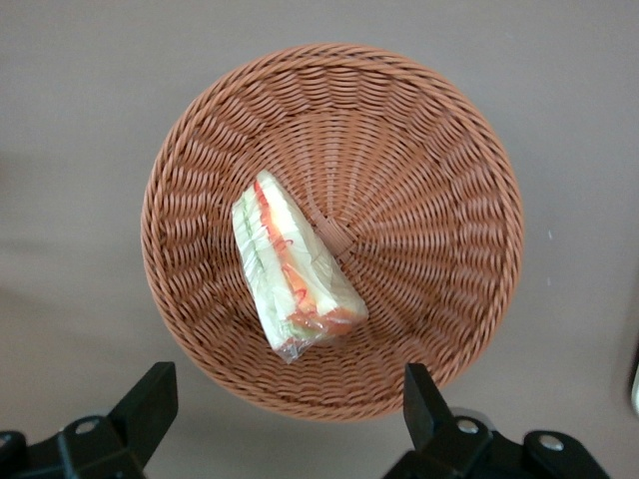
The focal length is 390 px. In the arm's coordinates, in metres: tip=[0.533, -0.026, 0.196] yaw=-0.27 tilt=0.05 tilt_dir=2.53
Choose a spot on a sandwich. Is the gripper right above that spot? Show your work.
Sandwich: at (295, 265)
Spot straight below the gripper: (306, 317)
Error right in the image ~ -0.009 m
Error up in the image ~ 0.025 m
Image right, in the arm's axes = (cos(yaw), sin(yaw)) = (cos(-0.27), sin(-0.27)) = (0.964, -0.267)
Image up, in the arm's axes = (-sin(yaw), cos(yaw)) = (0.267, 0.964)
Move = error right * image right + error up * image up = -0.009 * (0.964, -0.267) + 0.025 * (0.267, 0.964) = (-0.002, 0.027) m
New position = tip + move = (0.533, -0.026) + (-0.002, 0.027) = (0.531, 0.001) m
Distance to move = sqrt((-0.002)**2 + 0.027**2) = 0.027 m
Lined up (within 0.02 m)? 0.027 >= 0.02, so no
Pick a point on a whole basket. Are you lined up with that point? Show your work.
Whole basket: at (439, 200)
Spot straight below the gripper: (306, 317)
Error right in the image ~ 0.104 m
Error up in the image ~ 0.063 m
Image right, in the arm's axes = (cos(yaw), sin(yaw)) = (cos(-0.27), sin(-0.27)) = (0.964, -0.267)
Image up, in the arm's axes = (-sin(yaw), cos(yaw)) = (0.267, 0.964)
Move = error right * image right + error up * image up = 0.104 * (0.964, -0.267) + 0.063 * (0.267, 0.964) = (0.117, 0.033) m
New position = tip + move = (0.533, -0.026) + (0.117, 0.033) = (0.650, 0.007) m
Distance to move = sqrt(0.117**2 + 0.033**2) = 0.122 m
Lined up (within 0.02 m)? 0.122 >= 0.02, so no
